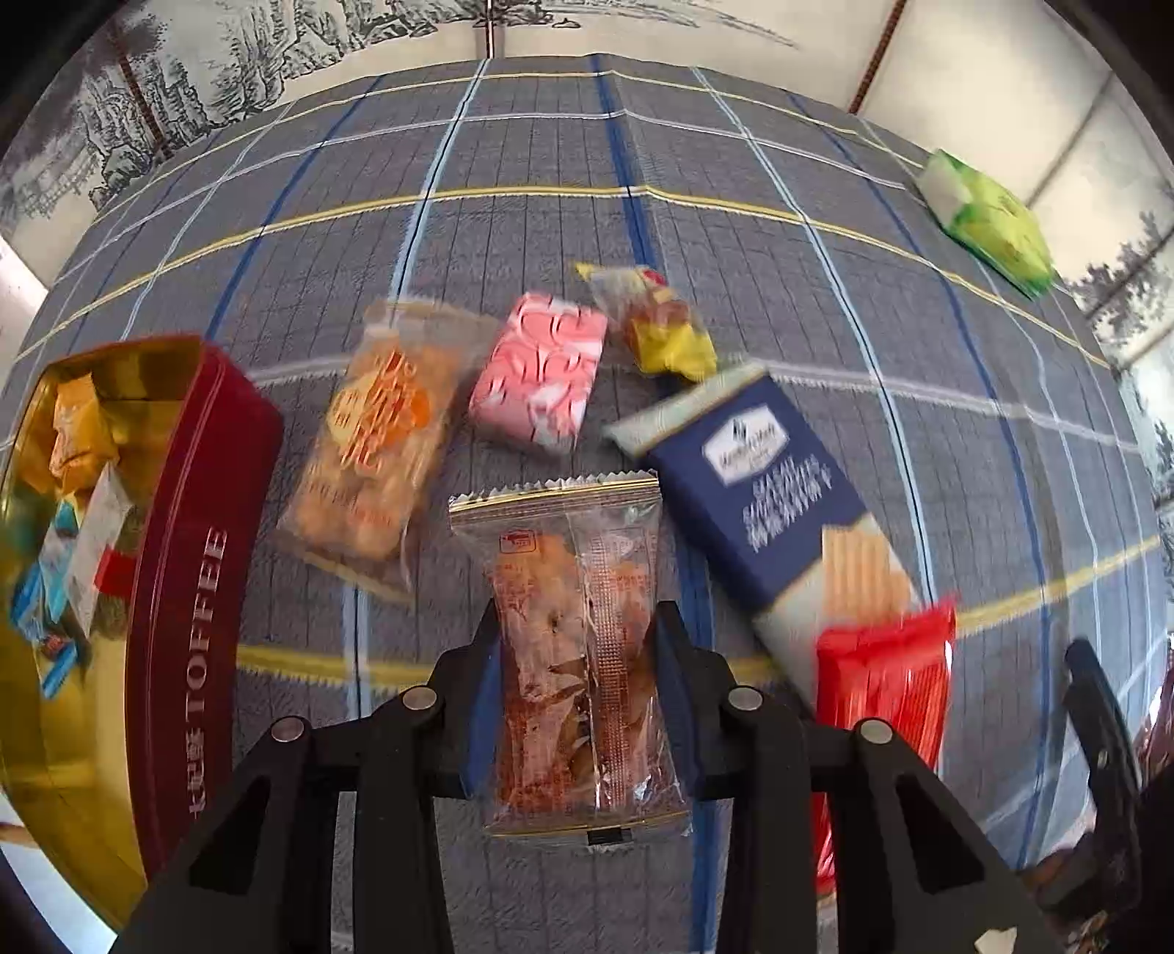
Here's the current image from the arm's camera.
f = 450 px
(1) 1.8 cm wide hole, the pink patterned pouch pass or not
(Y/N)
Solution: N.
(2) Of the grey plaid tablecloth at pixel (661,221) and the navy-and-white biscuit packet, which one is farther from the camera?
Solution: The grey plaid tablecloth.
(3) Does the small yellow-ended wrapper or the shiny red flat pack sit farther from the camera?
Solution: The small yellow-ended wrapper.
